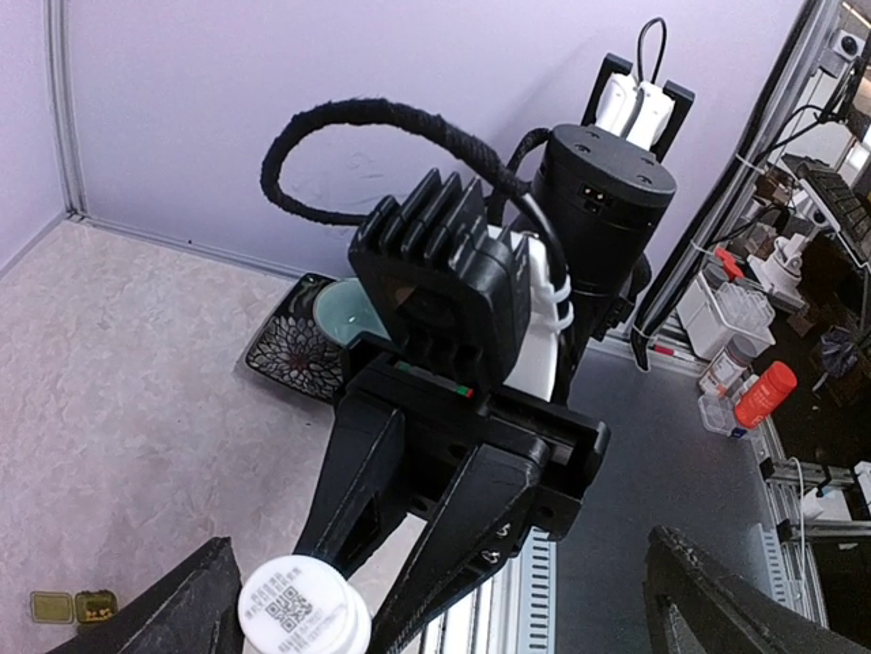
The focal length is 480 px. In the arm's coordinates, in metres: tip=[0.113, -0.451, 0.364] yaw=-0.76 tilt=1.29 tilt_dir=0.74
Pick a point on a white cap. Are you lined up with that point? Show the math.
White cap: at (301, 606)
Where the gripper would land if lowered vertically: (413, 602)
Offset right in the image ~ -0.029 m
Offset up in the image ~ -0.011 m
Image right, in the arm's axes = (cos(yaw), sin(yaw)) = (cos(-0.76), sin(-0.76)) = (0.725, -0.689)
Image up, in the arm's axes = (-sin(yaw), cos(yaw)) = (0.689, 0.725)
Move = offset right * image right + offset up * image up = -0.029 * (0.725, -0.689) + (-0.011) * (0.689, 0.725) = (-0.029, 0.012) m
Target = tip + move = (0.113, -0.451) + (-0.029, 0.012) = (0.084, -0.439) m
Length of the move = sqrt((-0.029)**2 + 0.012**2) = 0.031 m
Lined up (within 0.02 m)? 0.031 >= 0.02, so no
